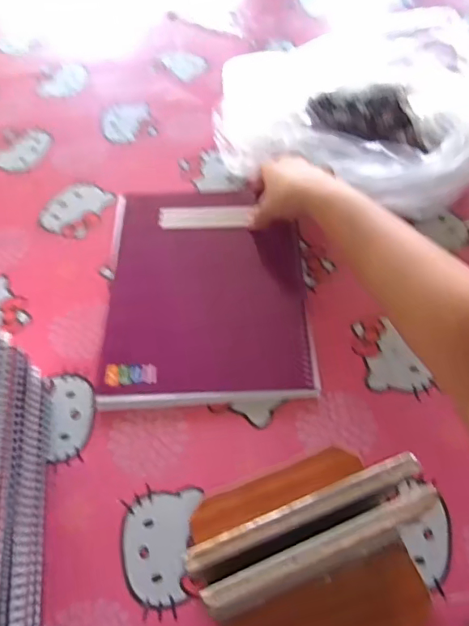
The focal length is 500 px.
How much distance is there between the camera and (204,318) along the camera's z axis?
0.493 meters

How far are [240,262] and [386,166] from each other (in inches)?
7.65

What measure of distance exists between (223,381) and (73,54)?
58.8 centimetres

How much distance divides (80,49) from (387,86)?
0.471 metres

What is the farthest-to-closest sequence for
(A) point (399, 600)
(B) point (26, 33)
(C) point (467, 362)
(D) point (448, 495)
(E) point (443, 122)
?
(B) point (26, 33), (E) point (443, 122), (D) point (448, 495), (A) point (399, 600), (C) point (467, 362)

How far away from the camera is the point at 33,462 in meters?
0.400

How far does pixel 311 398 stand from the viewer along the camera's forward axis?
17.67 inches

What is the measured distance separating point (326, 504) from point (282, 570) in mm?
43

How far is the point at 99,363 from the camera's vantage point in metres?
0.470

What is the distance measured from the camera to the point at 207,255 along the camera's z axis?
533mm

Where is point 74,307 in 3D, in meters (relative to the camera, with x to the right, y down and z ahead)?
(-0.164, -0.007, 0.510)

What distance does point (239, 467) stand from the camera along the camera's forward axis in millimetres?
427

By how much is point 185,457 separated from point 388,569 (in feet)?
0.580

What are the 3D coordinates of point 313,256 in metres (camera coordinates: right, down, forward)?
(0.086, -0.062, 0.531)

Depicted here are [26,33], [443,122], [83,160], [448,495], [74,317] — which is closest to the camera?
[448,495]

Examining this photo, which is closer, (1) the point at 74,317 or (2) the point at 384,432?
(2) the point at 384,432

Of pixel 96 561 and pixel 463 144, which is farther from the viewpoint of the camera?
pixel 463 144

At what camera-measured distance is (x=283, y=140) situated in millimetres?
546

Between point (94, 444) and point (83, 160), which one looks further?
point (83, 160)

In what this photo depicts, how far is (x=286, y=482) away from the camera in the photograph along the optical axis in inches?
16.01

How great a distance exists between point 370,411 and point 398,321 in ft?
0.392

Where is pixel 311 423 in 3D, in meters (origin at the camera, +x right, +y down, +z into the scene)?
(0.067, 0.095, 0.440)

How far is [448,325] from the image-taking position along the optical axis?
32.5 centimetres
